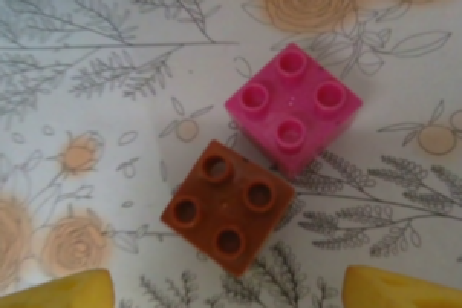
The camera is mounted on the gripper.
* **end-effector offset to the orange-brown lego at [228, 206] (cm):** 0 right; 2 up; 1 forward
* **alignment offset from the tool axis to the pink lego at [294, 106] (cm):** 2 right; 4 up
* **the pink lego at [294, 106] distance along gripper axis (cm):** 3
